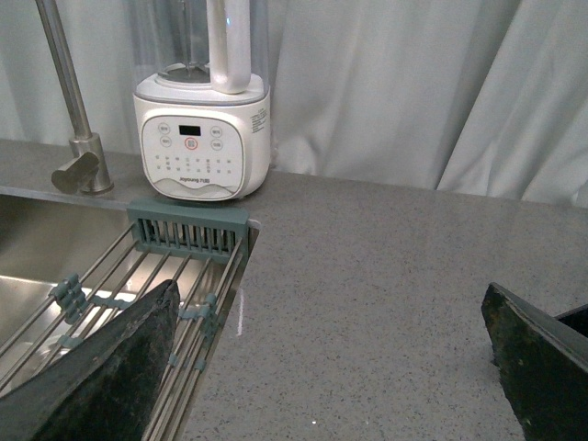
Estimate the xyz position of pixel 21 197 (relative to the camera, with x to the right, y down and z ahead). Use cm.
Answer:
(-46.4, -4.7, 61.9)

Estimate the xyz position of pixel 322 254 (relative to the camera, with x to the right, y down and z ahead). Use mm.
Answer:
(39, 40, 507)

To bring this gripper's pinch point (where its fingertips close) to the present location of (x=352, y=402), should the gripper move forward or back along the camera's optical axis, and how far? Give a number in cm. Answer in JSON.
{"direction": "forward", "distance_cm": 22.8}

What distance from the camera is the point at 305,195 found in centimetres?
64.5

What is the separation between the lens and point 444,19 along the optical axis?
0.534 metres

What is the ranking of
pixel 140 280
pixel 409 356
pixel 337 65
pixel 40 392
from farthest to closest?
pixel 337 65
pixel 140 280
pixel 409 356
pixel 40 392

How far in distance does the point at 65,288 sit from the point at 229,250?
9.13 inches

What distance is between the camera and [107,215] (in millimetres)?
613

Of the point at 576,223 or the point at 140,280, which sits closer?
the point at 140,280

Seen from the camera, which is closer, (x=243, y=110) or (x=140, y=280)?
(x=243, y=110)

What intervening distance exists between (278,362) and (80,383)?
0.318m

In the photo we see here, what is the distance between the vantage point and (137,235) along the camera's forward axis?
60.2 centimetres

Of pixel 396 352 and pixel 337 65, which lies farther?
pixel 337 65

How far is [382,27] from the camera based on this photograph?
0.561 metres

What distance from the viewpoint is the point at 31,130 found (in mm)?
750

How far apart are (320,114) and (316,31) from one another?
0.449ft

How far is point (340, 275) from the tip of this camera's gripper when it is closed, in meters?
0.379

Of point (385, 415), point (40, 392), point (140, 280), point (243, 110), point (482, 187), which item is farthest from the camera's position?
point (482, 187)

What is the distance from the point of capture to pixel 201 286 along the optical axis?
560 millimetres

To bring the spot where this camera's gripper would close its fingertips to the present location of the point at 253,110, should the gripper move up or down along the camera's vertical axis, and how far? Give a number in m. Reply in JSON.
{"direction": "up", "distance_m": 0.182}

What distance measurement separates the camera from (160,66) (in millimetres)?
552

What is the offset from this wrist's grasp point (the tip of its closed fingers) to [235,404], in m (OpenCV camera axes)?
(-0.062, 0.140, 0.221)

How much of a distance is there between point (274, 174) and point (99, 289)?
359mm

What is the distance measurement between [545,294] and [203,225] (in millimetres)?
484

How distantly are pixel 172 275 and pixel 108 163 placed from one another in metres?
0.284

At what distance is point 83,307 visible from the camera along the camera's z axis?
0.482 m

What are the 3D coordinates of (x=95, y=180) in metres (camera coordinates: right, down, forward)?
(-0.324, -0.074, 0.594)
